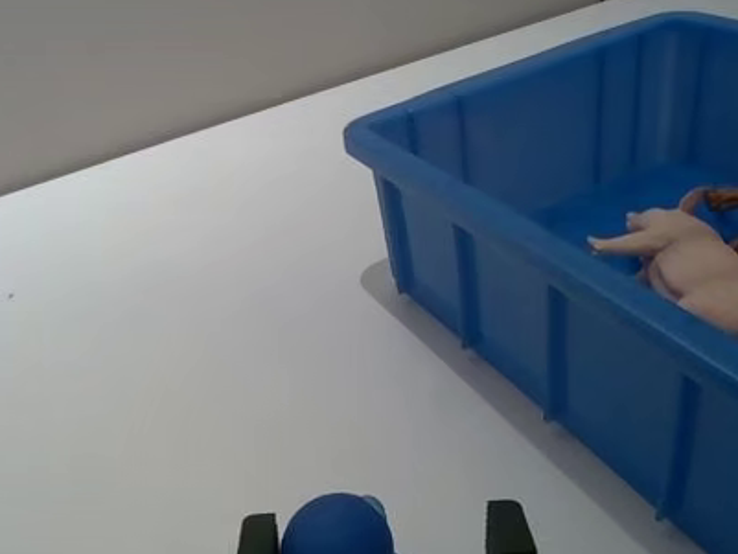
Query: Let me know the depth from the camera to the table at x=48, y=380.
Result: 0.271 meters
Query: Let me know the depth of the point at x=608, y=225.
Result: 0.312 meters
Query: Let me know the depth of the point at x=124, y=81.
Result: 0.465 meters
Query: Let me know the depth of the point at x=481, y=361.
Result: 0.261 meters
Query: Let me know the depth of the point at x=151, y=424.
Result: 0.244 meters
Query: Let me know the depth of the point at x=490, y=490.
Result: 0.213 meters
